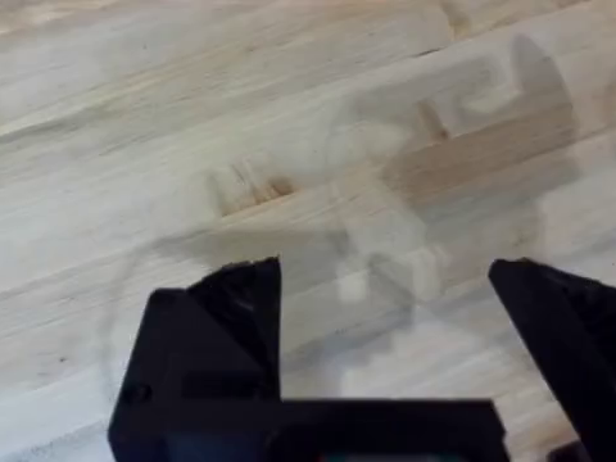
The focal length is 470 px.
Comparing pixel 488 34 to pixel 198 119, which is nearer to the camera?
pixel 198 119

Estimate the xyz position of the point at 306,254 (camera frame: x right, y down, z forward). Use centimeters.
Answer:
(-0.2, 2.3, 44.6)

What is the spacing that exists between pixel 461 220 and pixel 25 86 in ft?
1.427

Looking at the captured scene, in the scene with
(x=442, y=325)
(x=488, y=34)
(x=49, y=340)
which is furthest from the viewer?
(x=488, y=34)

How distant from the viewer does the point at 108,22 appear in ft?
1.437

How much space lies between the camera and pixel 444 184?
1.546 feet

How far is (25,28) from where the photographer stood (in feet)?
1.398

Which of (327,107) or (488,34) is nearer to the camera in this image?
(327,107)

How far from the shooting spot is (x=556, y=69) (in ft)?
1.637

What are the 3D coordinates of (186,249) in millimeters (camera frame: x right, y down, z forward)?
(-113, 17, 430)

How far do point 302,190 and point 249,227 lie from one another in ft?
0.204

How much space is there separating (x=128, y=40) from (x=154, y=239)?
0.631 feet

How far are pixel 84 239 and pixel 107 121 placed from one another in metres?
0.113

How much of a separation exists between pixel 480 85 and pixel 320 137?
174 millimetres

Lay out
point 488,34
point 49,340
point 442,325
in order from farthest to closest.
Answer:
point 488,34 > point 442,325 > point 49,340

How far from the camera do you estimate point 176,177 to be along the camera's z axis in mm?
435

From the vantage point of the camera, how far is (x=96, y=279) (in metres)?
0.417

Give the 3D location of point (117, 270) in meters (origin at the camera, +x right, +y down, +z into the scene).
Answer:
(-0.175, 0.036, 0.420)

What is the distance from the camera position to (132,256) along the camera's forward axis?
423 millimetres

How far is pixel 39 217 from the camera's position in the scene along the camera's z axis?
1.358 ft

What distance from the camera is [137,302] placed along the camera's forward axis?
420 millimetres

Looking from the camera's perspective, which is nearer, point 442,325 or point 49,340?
point 49,340

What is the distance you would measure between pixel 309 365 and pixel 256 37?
0.320 metres
